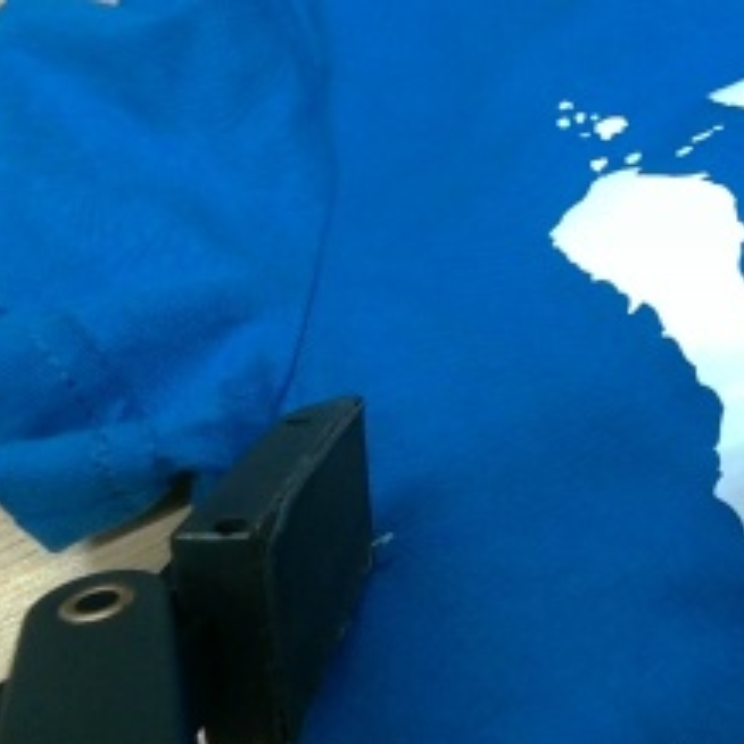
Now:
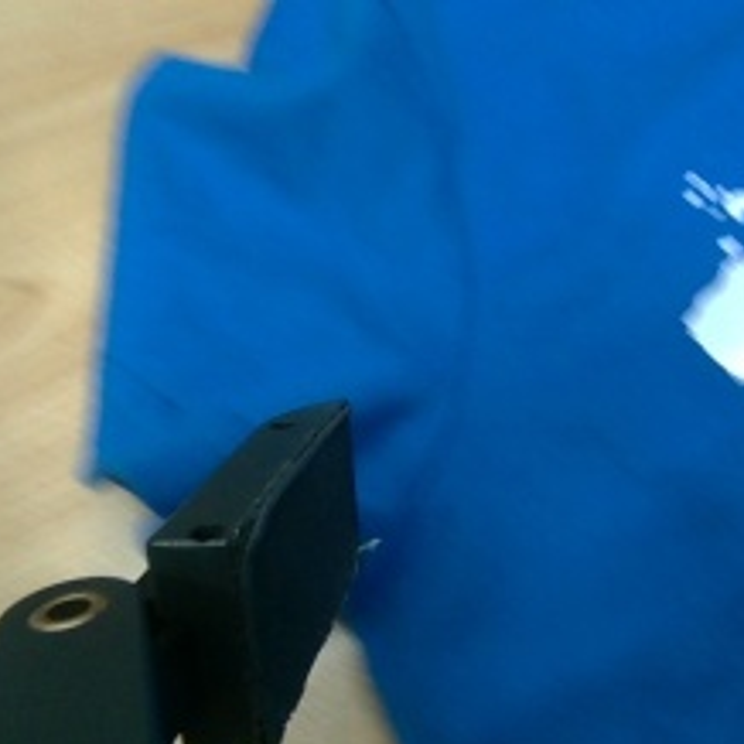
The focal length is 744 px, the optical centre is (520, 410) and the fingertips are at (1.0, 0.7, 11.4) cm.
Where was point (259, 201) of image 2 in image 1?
[115, 126]
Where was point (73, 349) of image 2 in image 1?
out of view
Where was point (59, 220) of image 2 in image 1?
out of view
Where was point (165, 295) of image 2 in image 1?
[2, 209]
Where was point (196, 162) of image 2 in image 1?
[50, 89]
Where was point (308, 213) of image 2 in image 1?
[166, 137]
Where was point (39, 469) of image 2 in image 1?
out of view
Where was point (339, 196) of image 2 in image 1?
[199, 120]
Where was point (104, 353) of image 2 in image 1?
out of view
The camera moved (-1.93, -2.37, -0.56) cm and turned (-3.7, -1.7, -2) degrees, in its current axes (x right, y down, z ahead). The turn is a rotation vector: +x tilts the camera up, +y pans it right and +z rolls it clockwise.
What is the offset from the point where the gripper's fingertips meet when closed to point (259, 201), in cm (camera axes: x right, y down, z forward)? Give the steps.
Same point in image 1: (115, 126)
Lens distortion: small
With the camera's turn undone = (115, 126) rotated by (3.7, 1.7, 2) degrees = (143, 61)
Disparity in y = 61 - 201 = -140 px
Pixels from centre = 61 - 410 = -349 px
Depth = (focal length × move down - pixels from centre × move ahead) / disparity = (744 × (-2.37) - (-349) × (-0.56)) / (-140) = (-1763.28 - 195.44) / (-140) = -1958.72 / (-140) = 14.0 cm
Right of the camera = (x - centre x) × depth / focal length = (259 - 520) × 14.0 / 744 = -4.9 cm
Down from the camera = (y - centre y) × depth / focal length = (201 - 410) × 14.0 / 744 = -3.9 cm
From the fingertips = (right, down, depth) - fingertips = (-4.9, -3.9, 14.0) - (1.0, 0.7, 11.4) = (-5.9, -4.6, 2.6) cm
Between the fingers? no
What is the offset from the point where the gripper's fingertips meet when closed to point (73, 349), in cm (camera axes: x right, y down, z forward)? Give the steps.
Same point in image 1: out of view, so can't triangulate
Depth ≈ 13.7 cm
Right of the camera = (x - centre x) × depth / focal length = (73 - 520) × 13.7 / 744 = -8.2 cm
Down from the camera = (y - centre y) × depth / focal length = (349 - 410) × 13.7 / 744 = -1.1 cm
From the fingertips = (right, down, depth) - fingertips = (-8.2, -1.1, 13.7) - (1.0, 0.7, 11.4) = (-9.2, -1.8, 2.3) cm
Between the fingers? no
